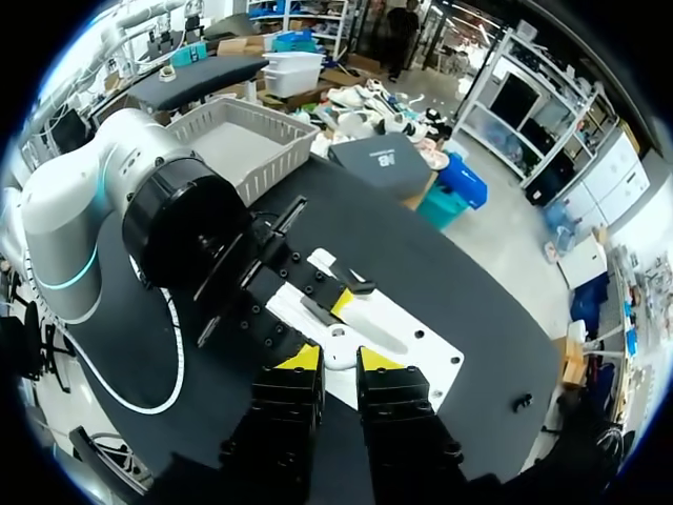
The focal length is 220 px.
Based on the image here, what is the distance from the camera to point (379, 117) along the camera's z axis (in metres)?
0.81

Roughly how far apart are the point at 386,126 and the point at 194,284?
0.83 meters

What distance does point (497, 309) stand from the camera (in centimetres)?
35.9

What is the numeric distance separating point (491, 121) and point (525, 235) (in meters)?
1.55

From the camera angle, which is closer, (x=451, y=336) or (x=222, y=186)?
(x=222, y=186)

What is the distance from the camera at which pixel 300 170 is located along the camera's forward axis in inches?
16.43

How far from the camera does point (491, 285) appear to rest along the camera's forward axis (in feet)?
1.25

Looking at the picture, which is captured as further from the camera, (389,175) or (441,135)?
(441,135)

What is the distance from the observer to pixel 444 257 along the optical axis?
1.262ft

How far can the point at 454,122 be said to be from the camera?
2.34 meters

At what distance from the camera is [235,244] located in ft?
0.44

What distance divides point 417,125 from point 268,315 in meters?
0.97

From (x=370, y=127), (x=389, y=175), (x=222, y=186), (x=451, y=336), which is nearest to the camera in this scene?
(x=222, y=186)

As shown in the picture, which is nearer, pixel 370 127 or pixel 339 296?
pixel 339 296

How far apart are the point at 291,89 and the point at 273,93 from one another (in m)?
0.14

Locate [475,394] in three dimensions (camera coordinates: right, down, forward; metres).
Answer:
(0.232, 0.224, 0.282)

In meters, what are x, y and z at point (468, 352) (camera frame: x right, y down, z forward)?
(0.217, 0.152, 0.313)

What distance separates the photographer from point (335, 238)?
361 mm

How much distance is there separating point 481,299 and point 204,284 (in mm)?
432

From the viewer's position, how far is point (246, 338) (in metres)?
0.27

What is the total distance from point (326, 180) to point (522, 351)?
0.55 meters

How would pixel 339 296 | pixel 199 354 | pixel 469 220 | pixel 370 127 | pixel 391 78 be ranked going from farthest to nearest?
pixel 391 78, pixel 469 220, pixel 370 127, pixel 199 354, pixel 339 296

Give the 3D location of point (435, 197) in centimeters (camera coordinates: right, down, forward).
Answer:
(52.2, -37.0, 110.8)
